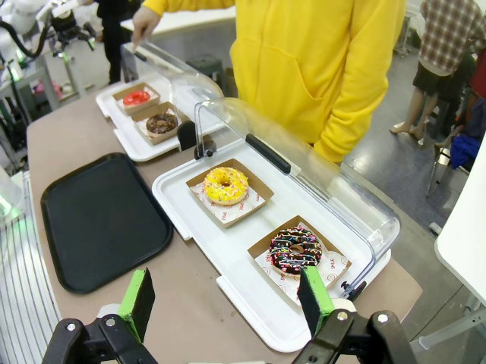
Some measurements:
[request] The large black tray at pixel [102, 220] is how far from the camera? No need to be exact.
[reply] 58 cm
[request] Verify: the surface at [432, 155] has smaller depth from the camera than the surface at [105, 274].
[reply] nope
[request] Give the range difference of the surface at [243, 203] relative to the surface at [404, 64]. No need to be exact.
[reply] -223 cm
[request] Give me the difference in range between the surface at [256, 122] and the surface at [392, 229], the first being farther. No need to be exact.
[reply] 14 cm
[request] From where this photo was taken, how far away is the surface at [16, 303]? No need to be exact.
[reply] 50 cm
